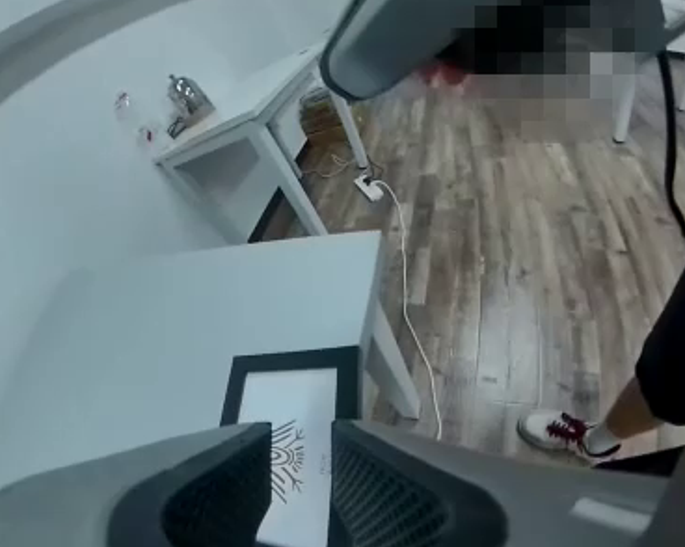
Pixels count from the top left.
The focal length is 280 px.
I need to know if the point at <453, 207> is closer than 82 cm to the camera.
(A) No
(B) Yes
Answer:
A
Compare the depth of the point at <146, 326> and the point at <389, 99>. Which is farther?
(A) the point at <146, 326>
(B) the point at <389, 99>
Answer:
B
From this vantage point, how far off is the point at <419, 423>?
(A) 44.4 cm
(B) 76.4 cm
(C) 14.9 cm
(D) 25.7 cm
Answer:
B
